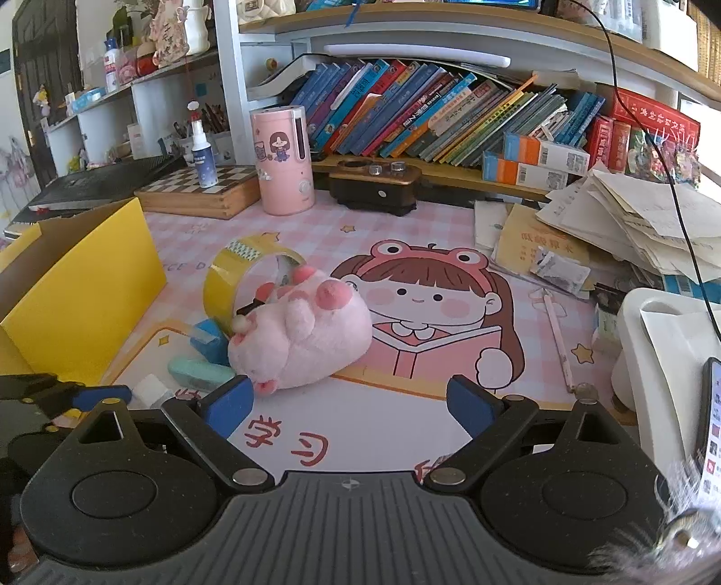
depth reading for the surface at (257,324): 225 mm
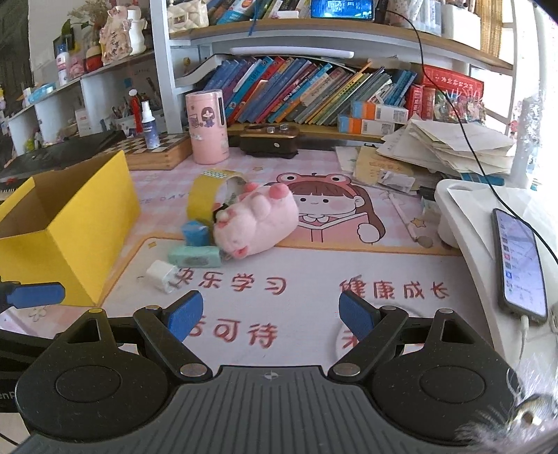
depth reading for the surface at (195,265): 307 mm
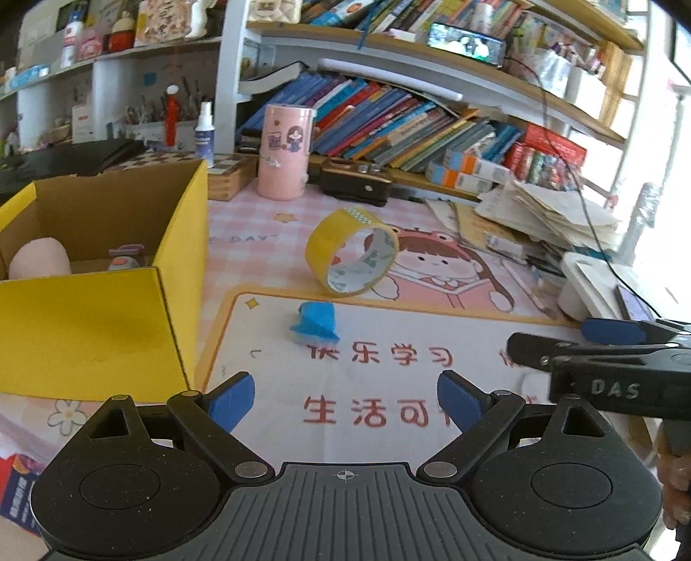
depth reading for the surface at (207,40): 474 mm
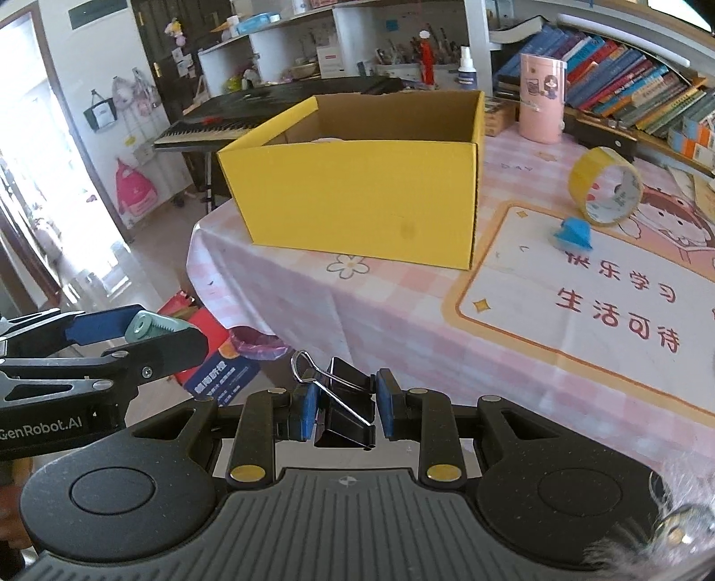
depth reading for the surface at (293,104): 763 mm
